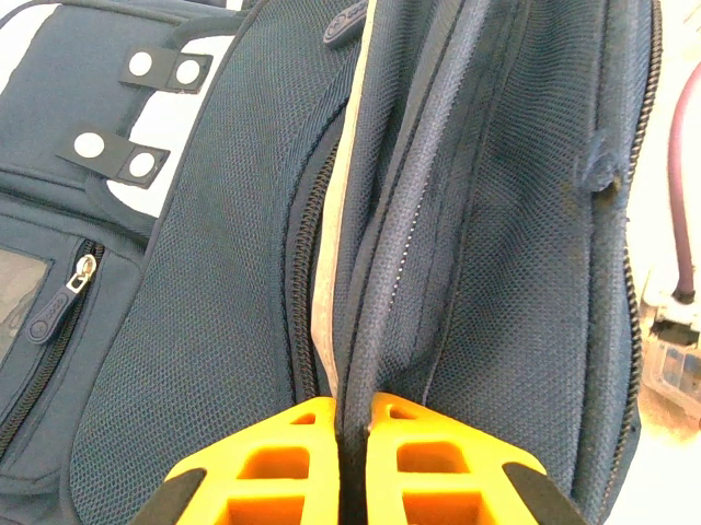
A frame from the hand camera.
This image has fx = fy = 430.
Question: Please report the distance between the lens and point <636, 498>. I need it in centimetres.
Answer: Approx. 28.2 cm

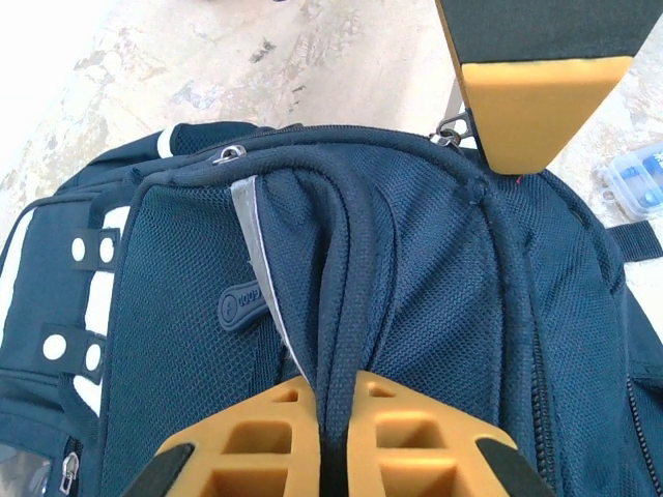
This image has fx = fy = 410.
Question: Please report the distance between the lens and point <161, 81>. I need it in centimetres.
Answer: Approx. 44.1 cm

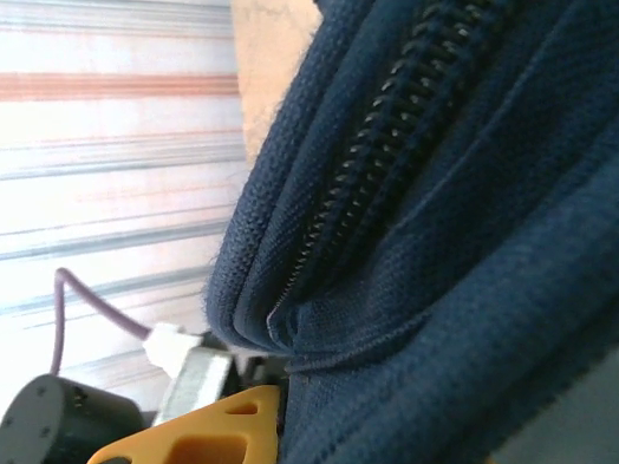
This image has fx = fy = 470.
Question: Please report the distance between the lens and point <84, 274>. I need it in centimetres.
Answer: Approx. 66.4 cm

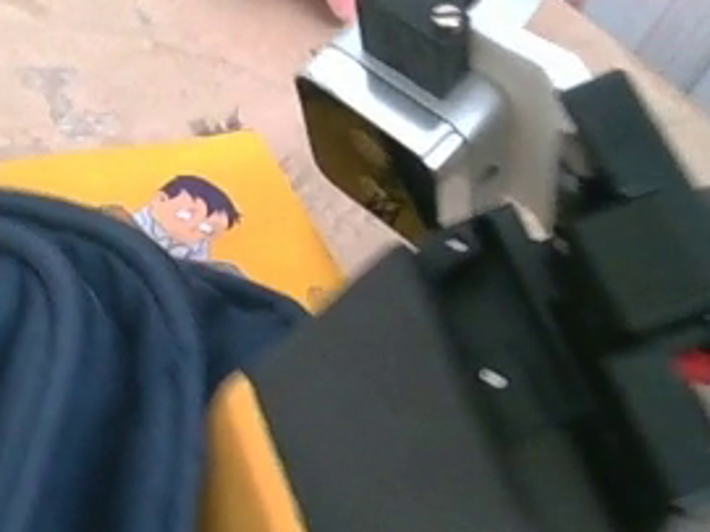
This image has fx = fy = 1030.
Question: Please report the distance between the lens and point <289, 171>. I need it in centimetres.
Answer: Approx. 54.9 cm

